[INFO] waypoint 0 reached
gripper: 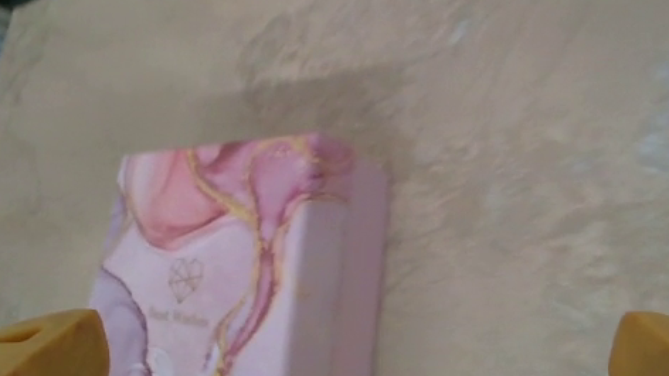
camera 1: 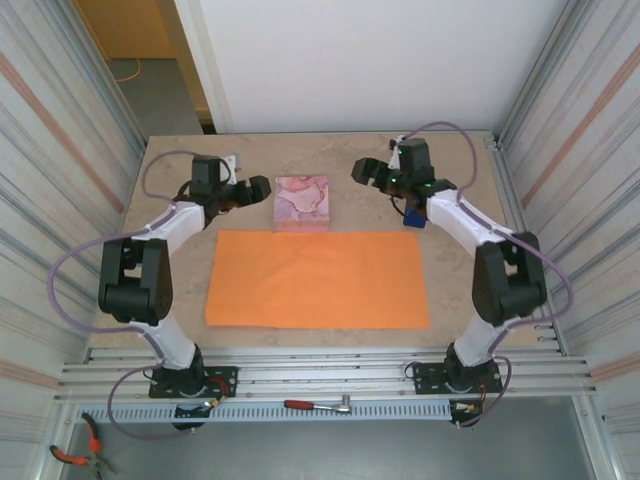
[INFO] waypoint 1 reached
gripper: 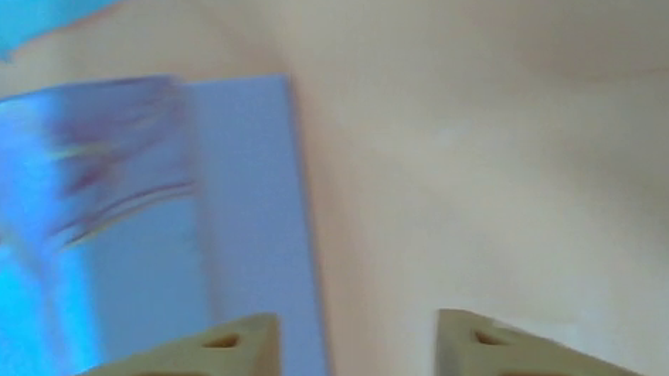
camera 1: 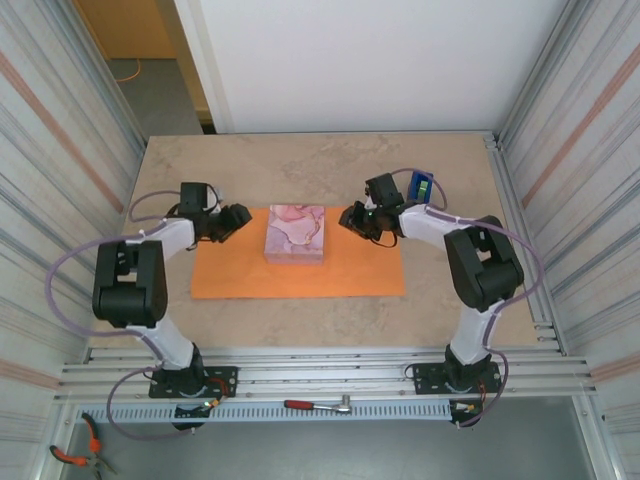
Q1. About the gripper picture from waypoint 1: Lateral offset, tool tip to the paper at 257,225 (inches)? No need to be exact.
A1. Left 1 in

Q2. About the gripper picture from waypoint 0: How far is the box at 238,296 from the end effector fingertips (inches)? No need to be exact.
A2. 7 in

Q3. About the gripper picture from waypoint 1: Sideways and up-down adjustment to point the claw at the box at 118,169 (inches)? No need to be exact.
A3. Left 2 in and up 1 in

